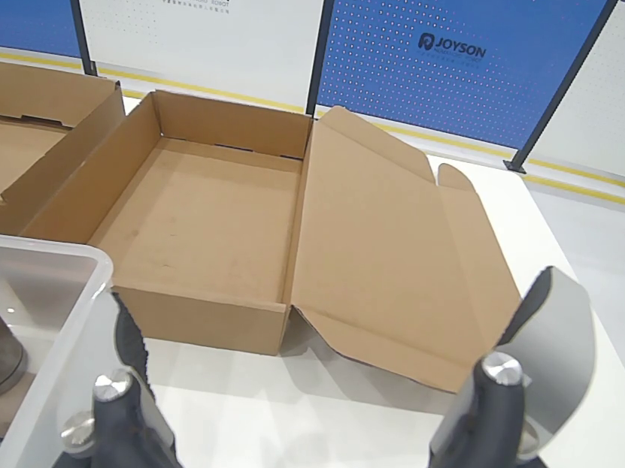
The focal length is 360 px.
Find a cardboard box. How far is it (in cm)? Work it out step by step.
Location: (229, 217)
Endpoints: (58, 188), (508, 269)
Size in pixels = sqrt((508 - 58)^2 + (269 - 188)^2) = 457 px
Actual size: about 48.5 cm
Depth = focal length * actual size / size in pixels = 360 * 48.5 / 457 = 38.2 cm
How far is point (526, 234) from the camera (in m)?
0.497
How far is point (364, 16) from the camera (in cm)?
196.3
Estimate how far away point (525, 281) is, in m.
0.431
